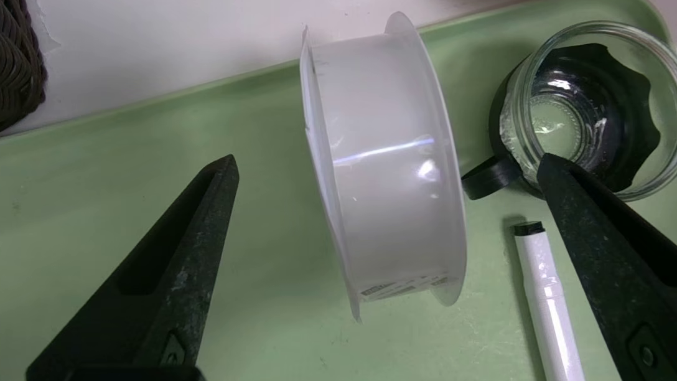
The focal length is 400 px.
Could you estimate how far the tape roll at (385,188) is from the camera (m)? ~0.107 meters
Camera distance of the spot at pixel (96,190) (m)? ~0.207 meters
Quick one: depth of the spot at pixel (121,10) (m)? ~0.211 meters
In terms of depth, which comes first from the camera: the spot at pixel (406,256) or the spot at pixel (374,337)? The spot at pixel (406,256)
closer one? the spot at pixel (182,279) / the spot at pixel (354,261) The spot at pixel (182,279)
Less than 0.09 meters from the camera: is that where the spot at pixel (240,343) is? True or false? False
